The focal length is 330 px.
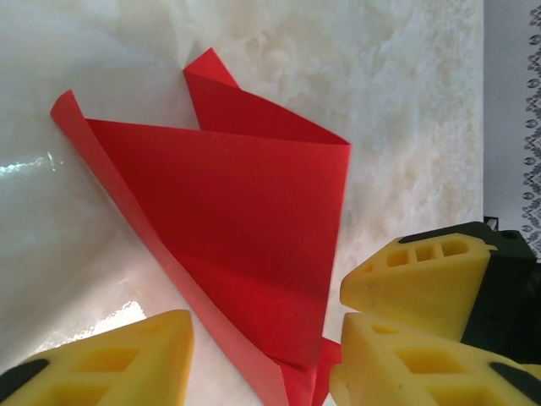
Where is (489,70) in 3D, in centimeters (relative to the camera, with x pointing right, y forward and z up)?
(34.7, 50.9, 20.9)

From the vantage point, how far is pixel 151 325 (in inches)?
3.16

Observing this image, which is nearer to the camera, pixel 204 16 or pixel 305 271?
pixel 305 271

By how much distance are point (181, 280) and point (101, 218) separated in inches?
1.32

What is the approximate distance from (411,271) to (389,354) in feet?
0.235

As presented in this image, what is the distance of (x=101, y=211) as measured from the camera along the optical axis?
106mm

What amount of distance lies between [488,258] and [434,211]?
0.238 meters

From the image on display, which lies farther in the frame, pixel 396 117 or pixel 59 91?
pixel 396 117

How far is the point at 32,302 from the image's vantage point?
0.094 m

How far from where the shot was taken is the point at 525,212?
1.842 ft

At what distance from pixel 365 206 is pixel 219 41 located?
148mm

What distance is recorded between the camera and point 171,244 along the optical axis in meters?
0.101

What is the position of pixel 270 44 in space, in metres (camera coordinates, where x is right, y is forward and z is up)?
(0.002, 0.154, 0.075)

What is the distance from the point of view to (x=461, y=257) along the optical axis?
0.406ft

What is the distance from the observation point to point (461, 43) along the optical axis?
36.5 cm

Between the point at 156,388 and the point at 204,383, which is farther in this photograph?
the point at 204,383

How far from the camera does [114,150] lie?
9.3 cm

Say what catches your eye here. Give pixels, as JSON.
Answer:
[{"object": "folded red paper", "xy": [237, 211]}]
